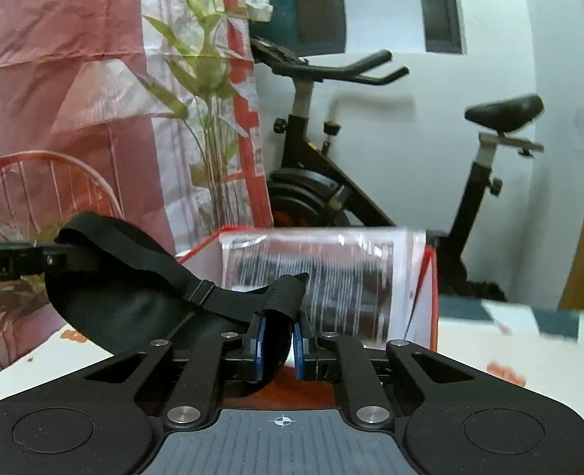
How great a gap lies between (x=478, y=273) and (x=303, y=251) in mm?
1098

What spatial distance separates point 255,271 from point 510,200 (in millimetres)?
1086

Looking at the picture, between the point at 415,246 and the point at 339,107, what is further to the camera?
the point at 339,107

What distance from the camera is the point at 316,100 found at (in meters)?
1.22

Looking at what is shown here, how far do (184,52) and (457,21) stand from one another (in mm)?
1128

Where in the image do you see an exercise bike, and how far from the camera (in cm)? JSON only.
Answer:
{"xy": [337, 185], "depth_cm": 105.5}

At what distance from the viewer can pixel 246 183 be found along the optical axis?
3.085 feet

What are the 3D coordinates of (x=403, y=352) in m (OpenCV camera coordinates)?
(0.032, 0.033, 0.083)

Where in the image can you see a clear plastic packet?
(337, 280)

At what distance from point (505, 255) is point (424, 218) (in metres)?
0.39

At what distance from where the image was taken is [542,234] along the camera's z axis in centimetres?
81.4

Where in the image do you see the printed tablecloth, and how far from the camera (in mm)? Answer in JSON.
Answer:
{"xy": [531, 366], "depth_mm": 325}

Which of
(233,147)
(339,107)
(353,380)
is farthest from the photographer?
(339,107)

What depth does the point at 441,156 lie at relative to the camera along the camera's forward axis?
110.2 centimetres

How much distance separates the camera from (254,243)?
0.45 meters

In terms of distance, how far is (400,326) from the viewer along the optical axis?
0.38m

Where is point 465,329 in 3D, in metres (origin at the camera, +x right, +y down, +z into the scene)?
(0.269, 0.140, 0.430)

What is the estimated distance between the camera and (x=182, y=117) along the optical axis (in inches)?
26.67

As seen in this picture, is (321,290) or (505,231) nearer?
(321,290)

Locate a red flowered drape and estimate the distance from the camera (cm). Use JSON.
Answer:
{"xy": [36, 73], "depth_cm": 33.9}

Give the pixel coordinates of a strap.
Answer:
(122, 288)

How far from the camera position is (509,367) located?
33.6 cm

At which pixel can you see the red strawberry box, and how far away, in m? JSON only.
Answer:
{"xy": [430, 288], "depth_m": 0.336}
